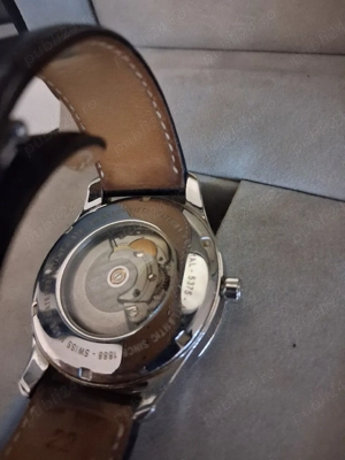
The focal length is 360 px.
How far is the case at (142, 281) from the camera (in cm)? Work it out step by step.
Opposite edges: (136, 196), (136, 416)
Actual size ≈ 4.8 cm
Size in the image = 416 - 196 = 220 px
Distance from the camera = focal length · actual size / size in the image = 360 · 4.8 / 220 = 7.9 cm
